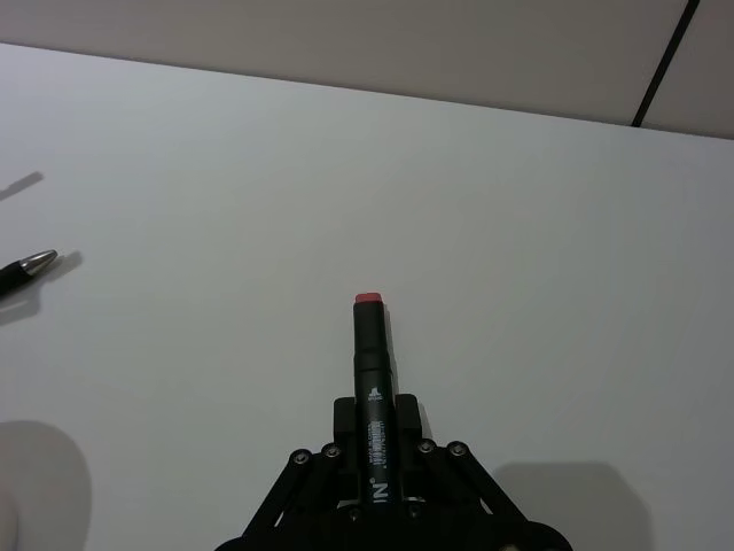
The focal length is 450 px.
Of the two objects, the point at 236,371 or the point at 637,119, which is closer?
the point at 236,371

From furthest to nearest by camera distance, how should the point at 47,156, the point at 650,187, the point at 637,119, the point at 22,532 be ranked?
1. the point at 47,156
2. the point at 637,119
3. the point at 650,187
4. the point at 22,532

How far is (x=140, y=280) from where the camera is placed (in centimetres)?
24.6

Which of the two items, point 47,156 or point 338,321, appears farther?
point 47,156

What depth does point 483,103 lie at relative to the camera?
0.27m

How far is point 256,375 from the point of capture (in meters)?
0.21

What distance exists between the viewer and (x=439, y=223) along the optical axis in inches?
9.09

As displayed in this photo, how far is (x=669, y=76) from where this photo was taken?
220 millimetres

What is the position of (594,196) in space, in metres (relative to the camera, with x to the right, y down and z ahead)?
(0.114, -0.039, 0.223)

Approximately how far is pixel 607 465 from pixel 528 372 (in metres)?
0.04

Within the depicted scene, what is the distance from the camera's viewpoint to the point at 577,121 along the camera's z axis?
9.70 inches

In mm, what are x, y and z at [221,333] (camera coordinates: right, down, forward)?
(-71, 29, 223)

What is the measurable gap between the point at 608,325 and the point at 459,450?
0.317 ft

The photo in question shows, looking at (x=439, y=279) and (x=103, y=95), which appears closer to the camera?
(x=439, y=279)

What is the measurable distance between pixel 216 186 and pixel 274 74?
10.2 cm

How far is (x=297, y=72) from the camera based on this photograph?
0.31 m

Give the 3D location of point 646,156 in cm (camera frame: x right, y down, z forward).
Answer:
(14.3, -6.1, 22.8)

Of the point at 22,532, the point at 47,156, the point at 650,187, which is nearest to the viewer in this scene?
the point at 22,532

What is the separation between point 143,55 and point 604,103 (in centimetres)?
32.6

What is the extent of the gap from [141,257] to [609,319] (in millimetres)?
240

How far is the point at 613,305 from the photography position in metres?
0.20

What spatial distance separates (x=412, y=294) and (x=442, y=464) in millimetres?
92

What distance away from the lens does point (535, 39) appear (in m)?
0.23
